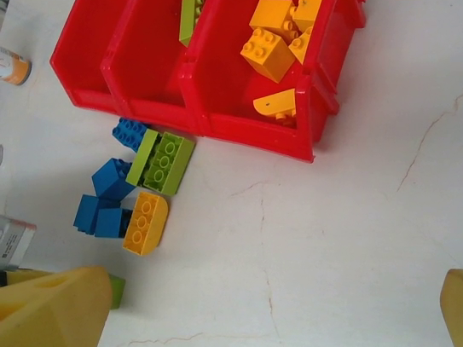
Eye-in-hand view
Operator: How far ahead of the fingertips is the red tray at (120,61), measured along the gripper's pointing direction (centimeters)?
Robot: Around 30.3 cm to go.
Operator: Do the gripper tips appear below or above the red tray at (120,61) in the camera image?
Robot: In the camera image, the gripper tips are below the red tray at (120,61).
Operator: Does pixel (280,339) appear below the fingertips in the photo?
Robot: Yep.
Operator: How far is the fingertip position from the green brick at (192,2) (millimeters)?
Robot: roughly 383 mm
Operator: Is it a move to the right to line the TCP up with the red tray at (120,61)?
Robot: nope
